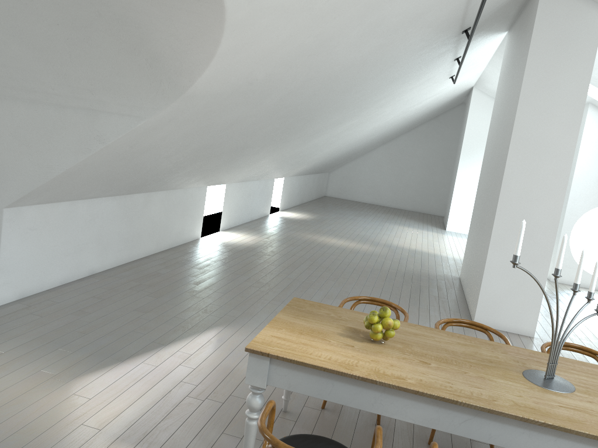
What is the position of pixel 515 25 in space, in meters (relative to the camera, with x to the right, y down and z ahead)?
(3.17, -2.68, 7.55)

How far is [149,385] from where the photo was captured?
370 centimetres

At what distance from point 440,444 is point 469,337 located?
2.63ft

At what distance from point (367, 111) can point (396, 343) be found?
269 inches

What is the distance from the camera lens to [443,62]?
8247 millimetres

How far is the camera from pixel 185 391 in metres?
3.69

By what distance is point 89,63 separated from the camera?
12.7 ft

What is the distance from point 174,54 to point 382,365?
2.48 metres

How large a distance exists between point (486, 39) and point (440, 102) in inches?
252

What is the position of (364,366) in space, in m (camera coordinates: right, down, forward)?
(0.34, 0.80, 2.64)

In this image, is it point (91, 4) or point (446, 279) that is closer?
point (91, 4)

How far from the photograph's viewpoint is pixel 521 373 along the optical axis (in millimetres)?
2872

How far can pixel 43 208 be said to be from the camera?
5.03 meters

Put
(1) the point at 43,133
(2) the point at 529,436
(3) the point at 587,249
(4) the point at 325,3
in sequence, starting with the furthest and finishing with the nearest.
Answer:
1. (3) the point at 587,249
2. (1) the point at 43,133
3. (4) the point at 325,3
4. (2) the point at 529,436

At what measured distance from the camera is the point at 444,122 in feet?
61.2

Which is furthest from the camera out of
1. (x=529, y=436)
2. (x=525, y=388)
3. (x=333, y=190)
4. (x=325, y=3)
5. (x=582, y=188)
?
(x=333, y=190)

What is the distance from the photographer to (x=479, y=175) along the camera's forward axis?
48.1 ft

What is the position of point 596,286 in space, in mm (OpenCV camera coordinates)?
(5551, 1461, 9657)

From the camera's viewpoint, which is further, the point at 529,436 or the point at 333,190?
the point at 333,190

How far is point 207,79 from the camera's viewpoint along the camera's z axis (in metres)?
3.91

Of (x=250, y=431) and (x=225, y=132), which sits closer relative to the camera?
(x=250, y=431)

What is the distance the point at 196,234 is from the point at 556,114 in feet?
18.5

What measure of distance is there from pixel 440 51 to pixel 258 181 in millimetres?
5371
